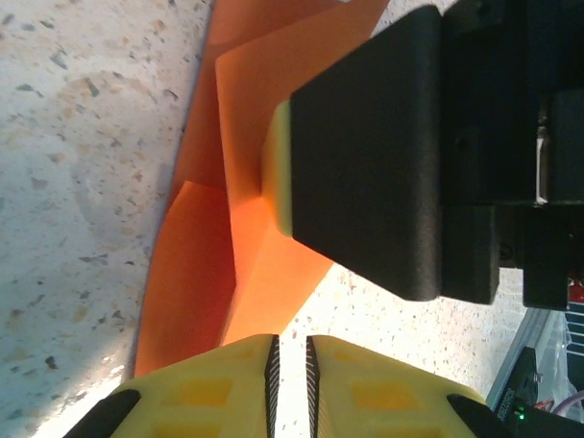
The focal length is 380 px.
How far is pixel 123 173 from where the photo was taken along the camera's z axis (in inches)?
3.93

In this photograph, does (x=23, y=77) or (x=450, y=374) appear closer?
(x=23, y=77)

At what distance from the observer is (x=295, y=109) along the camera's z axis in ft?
0.297

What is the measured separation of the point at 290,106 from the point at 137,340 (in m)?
0.076

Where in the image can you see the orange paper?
(241,226)

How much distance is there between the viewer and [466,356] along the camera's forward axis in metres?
0.291

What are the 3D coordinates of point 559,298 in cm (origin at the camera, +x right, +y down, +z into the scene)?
(6.0, 1.8, 8.4)

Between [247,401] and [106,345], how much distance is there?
56 millimetres

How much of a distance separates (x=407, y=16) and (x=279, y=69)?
0.216 feet

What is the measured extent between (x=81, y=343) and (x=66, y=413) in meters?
0.017

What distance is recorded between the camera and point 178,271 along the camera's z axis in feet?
0.365

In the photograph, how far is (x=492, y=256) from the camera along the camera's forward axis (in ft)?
0.240

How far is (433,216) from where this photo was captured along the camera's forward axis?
2.96 inches

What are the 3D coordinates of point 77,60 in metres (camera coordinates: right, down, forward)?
(-0.053, -0.039, 0.091)

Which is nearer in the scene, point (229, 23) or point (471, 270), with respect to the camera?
point (471, 270)

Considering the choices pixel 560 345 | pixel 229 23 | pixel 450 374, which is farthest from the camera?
pixel 560 345

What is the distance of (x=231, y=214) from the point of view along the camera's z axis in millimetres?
123

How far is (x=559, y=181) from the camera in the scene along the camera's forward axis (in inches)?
2.43
